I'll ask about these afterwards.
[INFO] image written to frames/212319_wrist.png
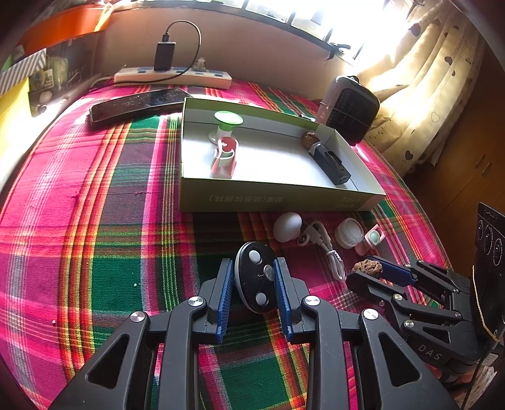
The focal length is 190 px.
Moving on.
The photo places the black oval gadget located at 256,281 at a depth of 11.2cm.
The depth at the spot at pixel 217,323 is 7.0cm.
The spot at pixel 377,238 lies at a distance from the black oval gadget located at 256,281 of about 14.2cm.
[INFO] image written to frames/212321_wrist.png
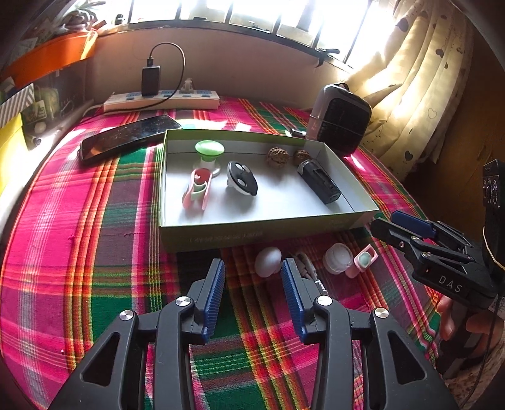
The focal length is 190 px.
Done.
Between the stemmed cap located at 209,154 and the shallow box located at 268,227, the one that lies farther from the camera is the stemmed cap.
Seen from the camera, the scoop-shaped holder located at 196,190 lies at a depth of 18.3cm.
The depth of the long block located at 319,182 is 23.9cm.
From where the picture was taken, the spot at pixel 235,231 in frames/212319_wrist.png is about 15.0cm away.
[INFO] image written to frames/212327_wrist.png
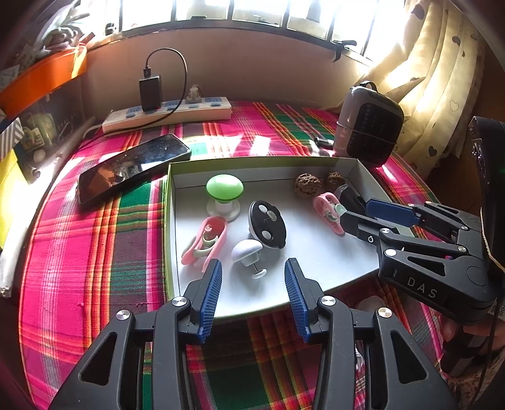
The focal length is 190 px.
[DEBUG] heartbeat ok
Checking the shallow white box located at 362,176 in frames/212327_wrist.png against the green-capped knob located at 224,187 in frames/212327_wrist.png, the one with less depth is the green-capped knob.
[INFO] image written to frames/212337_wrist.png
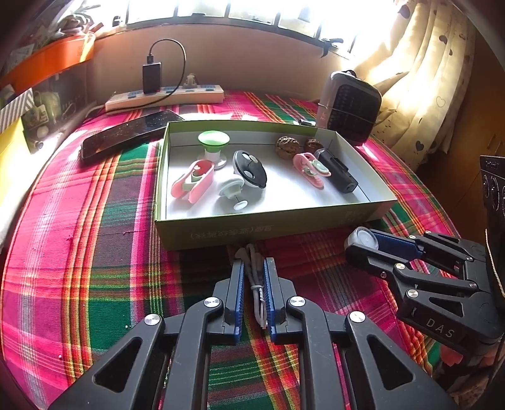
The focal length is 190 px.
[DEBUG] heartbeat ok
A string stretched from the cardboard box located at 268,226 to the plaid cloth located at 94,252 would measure 14.3cm.
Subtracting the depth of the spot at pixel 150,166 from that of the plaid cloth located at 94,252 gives -7.4cm.
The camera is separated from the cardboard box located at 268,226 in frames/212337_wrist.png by 14.1cm.
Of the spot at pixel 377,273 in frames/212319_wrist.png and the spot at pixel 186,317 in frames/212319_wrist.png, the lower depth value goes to the spot at pixel 186,317 in frames/212319_wrist.png.
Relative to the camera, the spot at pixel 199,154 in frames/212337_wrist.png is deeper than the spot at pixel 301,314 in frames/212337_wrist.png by 14.0cm.
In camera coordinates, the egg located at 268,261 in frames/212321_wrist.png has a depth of 14.1cm.
